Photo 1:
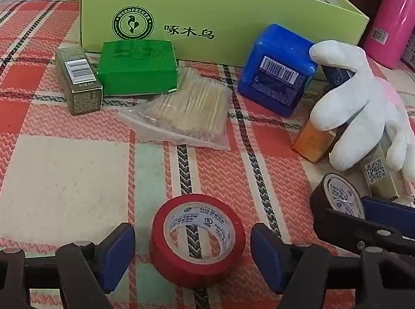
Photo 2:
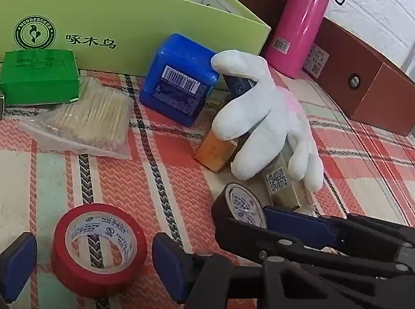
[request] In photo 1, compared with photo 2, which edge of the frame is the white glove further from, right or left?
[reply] left
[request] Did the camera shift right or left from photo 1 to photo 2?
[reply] right
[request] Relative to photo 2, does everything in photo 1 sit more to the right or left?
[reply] right
